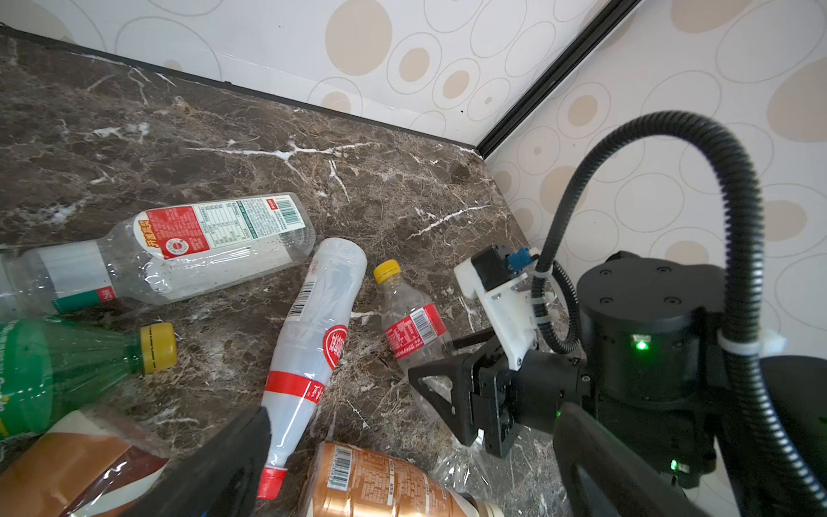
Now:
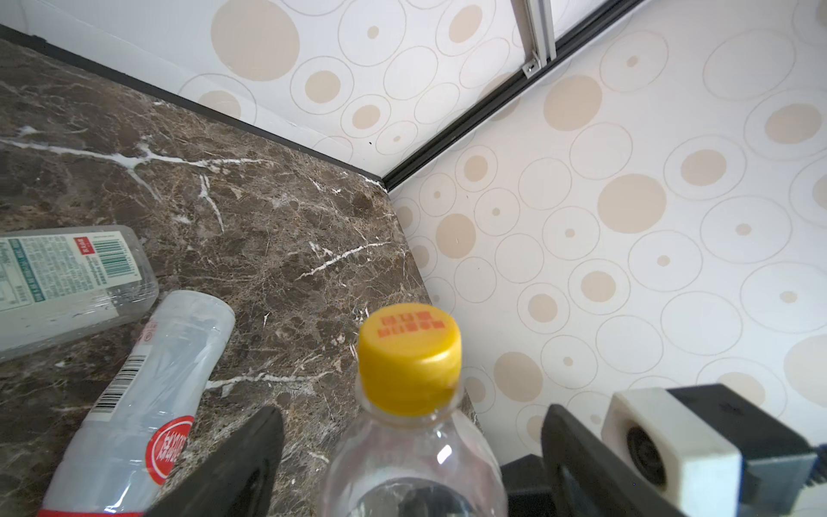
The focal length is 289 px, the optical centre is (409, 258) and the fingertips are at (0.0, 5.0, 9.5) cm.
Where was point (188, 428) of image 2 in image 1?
[344, 337]
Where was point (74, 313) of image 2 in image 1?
[272, 249]
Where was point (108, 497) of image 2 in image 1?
[305, 366]
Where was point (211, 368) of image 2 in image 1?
[354, 295]
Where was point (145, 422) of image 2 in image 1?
[320, 323]
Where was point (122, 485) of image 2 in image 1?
[312, 361]
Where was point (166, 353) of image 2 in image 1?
[327, 280]
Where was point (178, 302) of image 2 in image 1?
[330, 245]
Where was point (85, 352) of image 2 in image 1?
[277, 283]
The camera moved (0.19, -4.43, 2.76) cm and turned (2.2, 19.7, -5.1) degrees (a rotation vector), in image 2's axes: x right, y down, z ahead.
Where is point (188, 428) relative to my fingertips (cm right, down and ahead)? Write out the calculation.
Same point in image 1: (344, 337)
Lens distortion: small
With the camera's turn undone = (344, 337) rotated by (-2.2, -19.7, 5.1) degrees = (215, 351)
Disparity in y = 351 − 428 = -77 px
Pixels from centre = 351 − 258 = 93 px
Depth = (focal length × move down − pixels from centre × move ahead) / disparity = (289 × (-4.43) − 93 × 2.76) / (-77) = (-1280.27 − 256.68) / (-77) = -1536.95 / (-77) = 20.0 cm
Right of the camera ≈ -15.3 cm
Down from the camera ≈ 11.0 cm
Offset = (right, down, depth) − fingertips = (-15.3, 11.0, 20.0) − (0.0, 5.0, 9.5) = (-15.3, 6.0, 10.5) cm
Would closing now pinch that exact spot? no
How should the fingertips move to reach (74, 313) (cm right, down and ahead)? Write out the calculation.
Same point in image 1: (272, 249)
Lens distortion: small
With the camera's turn undone = (272, 249) rotated by (-2.2, -19.7, 5.1) degrees = (121, 238)
Disparity in y = 238 − 313 = -75 px
Pixels from centre = 238 − 258 = -20 px
Depth = (focal length × move down − pixels from centre × move ahead) / disparity = (289 × (-4.43) − (-20) × 2.76) / (-75) = (-1280.27 − (-55.2)) / (-75) = -1225.07 / (-75) = 16.3 cm
Right of the camera ≈ -18.9 cm
Down from the camera ≈ 2.9 cm
Offset = (right, down, depth) − fingertips = (-18.9, 2.9, 16.3) − (0.0, 5.0, 9.5) = (-18.9, -2.1, 6.8) cm
Would closing now pinch that exact spot? no
